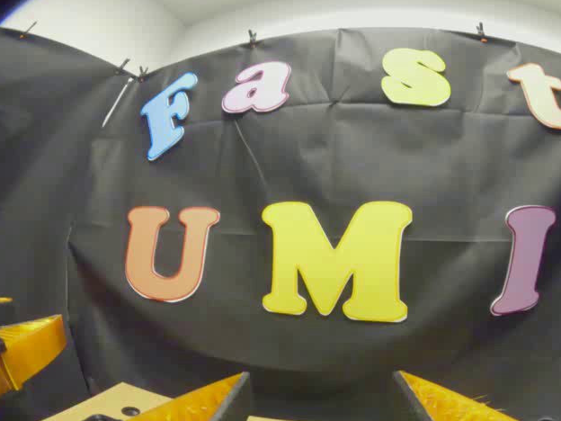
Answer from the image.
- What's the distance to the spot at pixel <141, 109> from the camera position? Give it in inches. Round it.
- roughly 40 inches
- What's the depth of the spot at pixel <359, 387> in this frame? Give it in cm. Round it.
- roughly 56 centimeters
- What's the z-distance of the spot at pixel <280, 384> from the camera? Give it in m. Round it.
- roughly 0.61 meters
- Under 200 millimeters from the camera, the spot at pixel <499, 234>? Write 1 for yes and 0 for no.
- 0
